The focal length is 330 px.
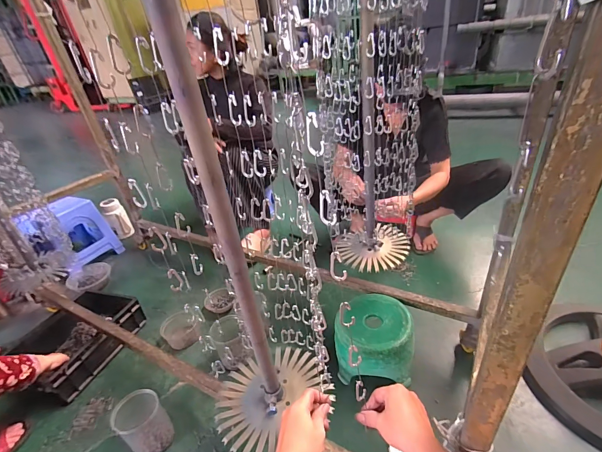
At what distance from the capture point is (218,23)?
374mm

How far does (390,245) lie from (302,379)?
463 millimetres

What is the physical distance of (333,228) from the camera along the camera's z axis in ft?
2.83

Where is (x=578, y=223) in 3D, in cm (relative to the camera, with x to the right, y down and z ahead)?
(16.9, -0.2, 18.8)

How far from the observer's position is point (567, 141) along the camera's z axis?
0.17 m

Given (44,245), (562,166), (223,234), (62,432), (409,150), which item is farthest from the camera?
(44,245)

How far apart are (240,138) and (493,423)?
438mm

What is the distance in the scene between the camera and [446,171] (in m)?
1.17

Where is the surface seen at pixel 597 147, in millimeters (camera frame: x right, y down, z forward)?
(158, -42, 166)

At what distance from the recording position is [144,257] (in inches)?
61.88

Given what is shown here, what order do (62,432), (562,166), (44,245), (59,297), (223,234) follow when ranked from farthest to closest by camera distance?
(59,297), (44,245), (62,432), (223,234), (562,166)

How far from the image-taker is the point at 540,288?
221mm

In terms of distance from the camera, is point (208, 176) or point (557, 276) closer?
point (557, 276)

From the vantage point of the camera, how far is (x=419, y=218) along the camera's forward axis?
1.41 meters

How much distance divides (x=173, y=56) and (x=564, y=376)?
1139 mm

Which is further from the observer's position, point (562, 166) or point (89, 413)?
point (89, 413)

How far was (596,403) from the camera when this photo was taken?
31.33 inches

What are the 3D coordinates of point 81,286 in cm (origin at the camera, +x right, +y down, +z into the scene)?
(-89.7, 25.3, 138.3)

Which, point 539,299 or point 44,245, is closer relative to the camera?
point 539,299

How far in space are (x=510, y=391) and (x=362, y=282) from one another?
715mm

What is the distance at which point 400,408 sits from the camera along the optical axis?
0.41 meters

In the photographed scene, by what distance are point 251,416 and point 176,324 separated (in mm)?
642

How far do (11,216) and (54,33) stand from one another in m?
0.70
